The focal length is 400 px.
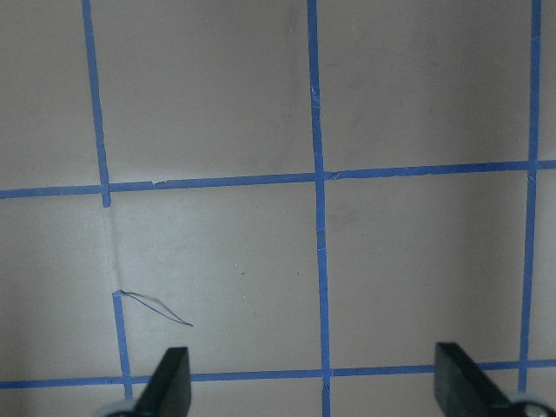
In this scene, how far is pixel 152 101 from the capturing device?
1.471ft

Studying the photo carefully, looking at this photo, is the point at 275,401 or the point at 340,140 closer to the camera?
the point at 340,140

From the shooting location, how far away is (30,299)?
19.17 inches

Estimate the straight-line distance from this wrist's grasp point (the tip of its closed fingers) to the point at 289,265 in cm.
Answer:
31.5

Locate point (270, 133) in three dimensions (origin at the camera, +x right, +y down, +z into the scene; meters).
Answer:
(-0.010, -0.084, 0.451)

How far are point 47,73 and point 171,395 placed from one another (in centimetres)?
44.6

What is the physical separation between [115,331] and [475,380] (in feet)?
1.525

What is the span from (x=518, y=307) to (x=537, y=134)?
0.202 m

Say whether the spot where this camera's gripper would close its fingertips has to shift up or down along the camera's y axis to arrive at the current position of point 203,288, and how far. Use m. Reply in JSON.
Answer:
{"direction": "down", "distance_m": 0.038}

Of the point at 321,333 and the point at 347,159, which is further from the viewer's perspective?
the point at 321,333

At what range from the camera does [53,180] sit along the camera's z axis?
1.523 ft

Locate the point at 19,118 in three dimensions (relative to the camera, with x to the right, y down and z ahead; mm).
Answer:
(-294, -102, 454)

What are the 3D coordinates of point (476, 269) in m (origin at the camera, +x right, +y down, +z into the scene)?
(0.229, 0.071, 0.471)

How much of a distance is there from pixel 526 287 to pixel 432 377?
155mm

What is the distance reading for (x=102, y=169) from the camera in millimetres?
461

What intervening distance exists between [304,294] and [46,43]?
0.403 m

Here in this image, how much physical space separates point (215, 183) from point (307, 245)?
0.417ft

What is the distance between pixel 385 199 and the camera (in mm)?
460

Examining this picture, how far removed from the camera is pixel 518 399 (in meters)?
0.494

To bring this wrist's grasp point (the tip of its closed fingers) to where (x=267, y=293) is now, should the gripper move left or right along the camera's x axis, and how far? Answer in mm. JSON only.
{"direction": "left", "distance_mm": 27}

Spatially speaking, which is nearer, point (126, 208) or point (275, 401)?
point (126, 208)

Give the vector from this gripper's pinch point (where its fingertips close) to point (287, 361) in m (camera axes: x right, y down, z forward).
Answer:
(-0.003, 0.130, 0.333)

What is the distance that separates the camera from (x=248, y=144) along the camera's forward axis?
454 mm

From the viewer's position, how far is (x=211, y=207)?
0.466m

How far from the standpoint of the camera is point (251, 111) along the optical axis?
0.448 meters
